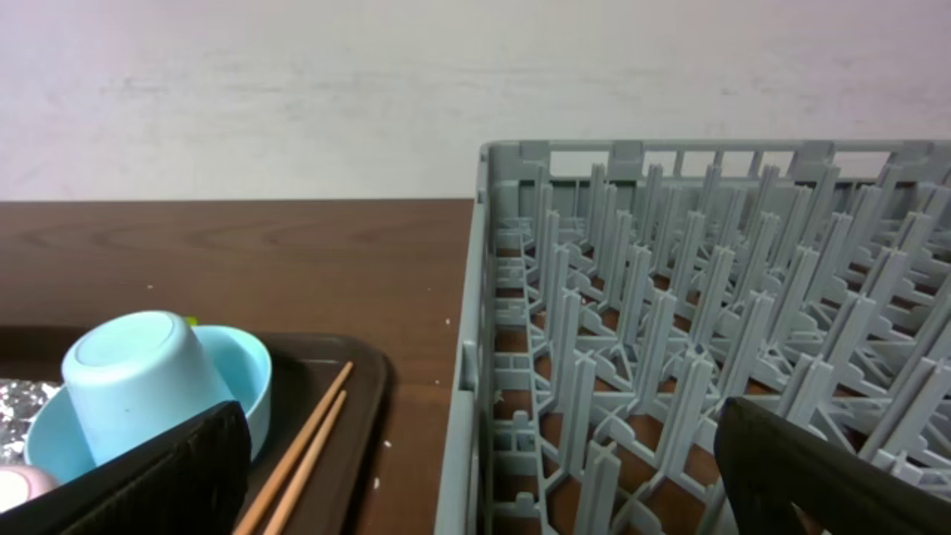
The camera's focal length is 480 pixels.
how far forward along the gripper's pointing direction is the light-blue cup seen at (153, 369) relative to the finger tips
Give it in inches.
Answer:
4.7 inches.
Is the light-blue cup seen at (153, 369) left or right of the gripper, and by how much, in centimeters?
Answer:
15.5 centimeters left.
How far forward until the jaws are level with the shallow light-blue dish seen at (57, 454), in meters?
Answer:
0.112 meters.
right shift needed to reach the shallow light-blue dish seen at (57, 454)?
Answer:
No.
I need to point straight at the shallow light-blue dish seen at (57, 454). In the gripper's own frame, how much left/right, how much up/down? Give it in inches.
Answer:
8.5 inches left, 4.8 inches down.
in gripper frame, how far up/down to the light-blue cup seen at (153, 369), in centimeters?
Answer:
7.2 centimeters down.
